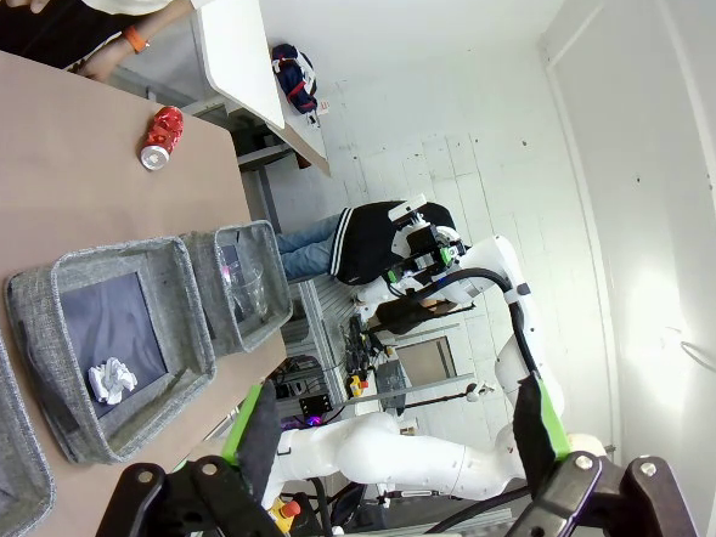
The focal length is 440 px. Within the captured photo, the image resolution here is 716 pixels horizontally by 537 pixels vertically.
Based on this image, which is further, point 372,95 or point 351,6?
point 372,95

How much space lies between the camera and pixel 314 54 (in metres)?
2.743

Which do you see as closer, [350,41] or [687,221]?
[687,221]

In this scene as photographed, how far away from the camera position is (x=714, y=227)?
1660 millimetres

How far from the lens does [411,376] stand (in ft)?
9.369

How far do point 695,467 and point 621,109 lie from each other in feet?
7.601

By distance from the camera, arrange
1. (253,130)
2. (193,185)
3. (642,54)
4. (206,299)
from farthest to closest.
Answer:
(253,130) → (642,54) → (193,185) → (206,299)

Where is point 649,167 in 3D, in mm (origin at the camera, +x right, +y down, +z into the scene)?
(1730, -616, 2177)

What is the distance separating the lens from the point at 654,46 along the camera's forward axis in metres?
1.721

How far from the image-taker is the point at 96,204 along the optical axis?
544 millimetres

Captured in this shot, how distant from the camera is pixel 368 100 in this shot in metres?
3.303

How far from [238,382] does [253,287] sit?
234 mm

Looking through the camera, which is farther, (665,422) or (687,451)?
(665,422)

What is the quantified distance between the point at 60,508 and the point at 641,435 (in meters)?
3.747

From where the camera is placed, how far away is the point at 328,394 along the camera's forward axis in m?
2.074

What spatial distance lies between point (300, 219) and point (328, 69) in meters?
1.194

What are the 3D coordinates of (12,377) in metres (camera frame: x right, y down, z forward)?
(-0.294, 0.090, 0.283)

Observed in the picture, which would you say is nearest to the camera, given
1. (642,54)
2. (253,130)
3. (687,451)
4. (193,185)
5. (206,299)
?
(206,299)

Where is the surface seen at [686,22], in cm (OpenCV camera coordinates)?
(150.8, -116.0, 139.2)

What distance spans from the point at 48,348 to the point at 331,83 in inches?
130.96

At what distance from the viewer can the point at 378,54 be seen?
290.8cm

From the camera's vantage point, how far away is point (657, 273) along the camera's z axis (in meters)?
2.367

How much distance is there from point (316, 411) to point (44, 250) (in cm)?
194.3
